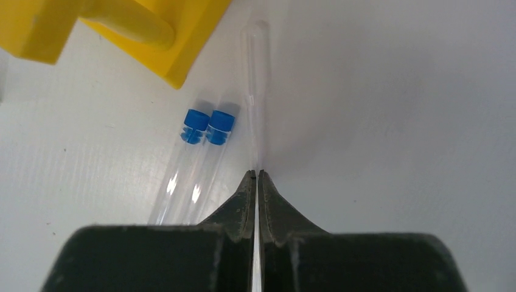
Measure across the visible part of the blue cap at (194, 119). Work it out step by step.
Real size ≈ 1.2 cm
Edges: (186, 116), (207, 124)
Size in the image = √((207 − 186)² + (124 − 116)²) = 22 px
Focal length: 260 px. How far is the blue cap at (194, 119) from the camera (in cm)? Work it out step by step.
Depth = focal length × real size / size in the image = 260 × 1.2 / 22 = 14.2 cm
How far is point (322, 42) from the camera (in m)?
0.138
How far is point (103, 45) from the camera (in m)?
0.148
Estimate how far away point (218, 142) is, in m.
0.145
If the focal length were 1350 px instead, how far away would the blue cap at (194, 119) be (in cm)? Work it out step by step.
Depth = focal length × real size / size in the image = 1350 × 1.2 / 22 = 73.6 cm
